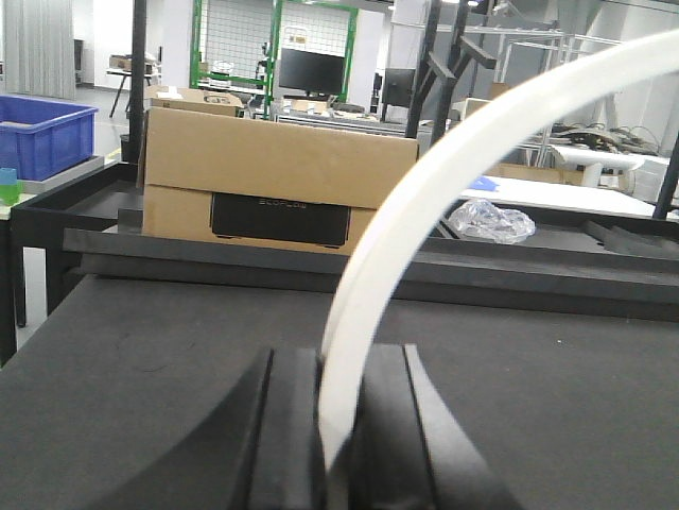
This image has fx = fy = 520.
From the point at (224, 457) to the brown cardboard box at (266, 175) it is 33.4 inches.
In camera coordinates, the white curved plastic PVC pipe at (408, 207) has a depth of 3.7 inches.
The distance between the lens and the point at (402, 325) is 34.2 inches.
The estimated depth of the brown cardboard box at (266, 175) from the camera is 35.7 inches.
The camera is separated from the point at (316, 412) by 3.4 inches.
